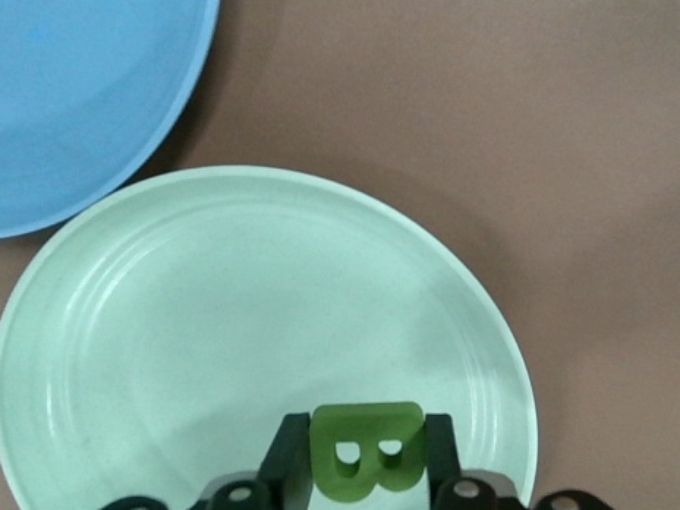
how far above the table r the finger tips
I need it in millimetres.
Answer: 58
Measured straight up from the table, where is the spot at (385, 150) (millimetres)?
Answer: 0
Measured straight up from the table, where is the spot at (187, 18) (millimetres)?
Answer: 16
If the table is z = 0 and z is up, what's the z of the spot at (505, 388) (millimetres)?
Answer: 20
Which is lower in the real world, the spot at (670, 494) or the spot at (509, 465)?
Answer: spot at (670, 494)
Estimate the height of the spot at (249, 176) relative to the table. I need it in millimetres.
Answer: 28
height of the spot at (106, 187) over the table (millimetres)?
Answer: 28
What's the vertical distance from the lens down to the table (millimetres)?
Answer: 204
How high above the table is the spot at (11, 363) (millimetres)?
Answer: 26
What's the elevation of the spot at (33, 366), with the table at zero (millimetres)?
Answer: 20
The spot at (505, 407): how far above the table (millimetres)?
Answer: 19
